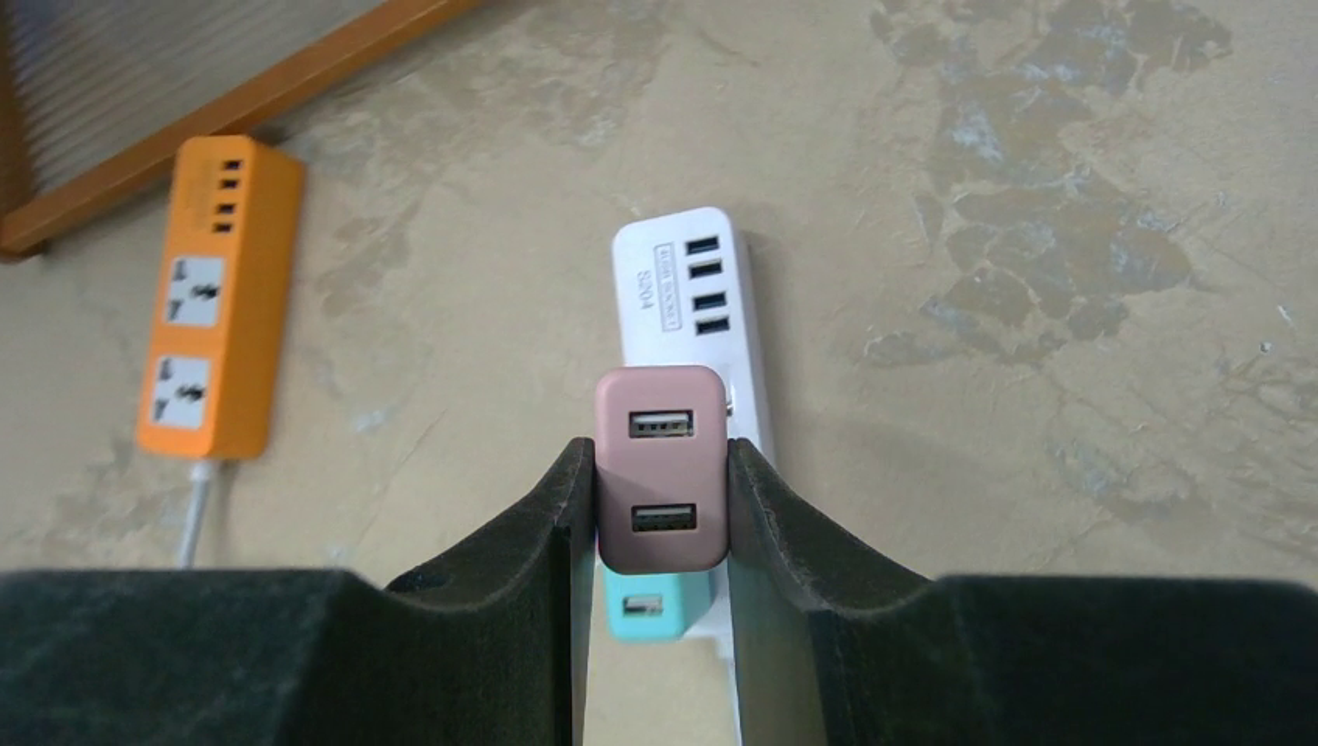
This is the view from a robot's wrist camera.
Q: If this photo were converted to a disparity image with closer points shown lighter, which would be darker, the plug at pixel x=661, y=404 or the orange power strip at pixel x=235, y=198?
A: the orange power strip
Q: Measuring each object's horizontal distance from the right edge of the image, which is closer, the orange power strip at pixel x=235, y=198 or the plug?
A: the plug
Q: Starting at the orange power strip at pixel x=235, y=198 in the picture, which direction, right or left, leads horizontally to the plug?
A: right
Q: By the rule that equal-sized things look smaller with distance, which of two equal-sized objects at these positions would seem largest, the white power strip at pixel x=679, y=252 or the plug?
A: the plug
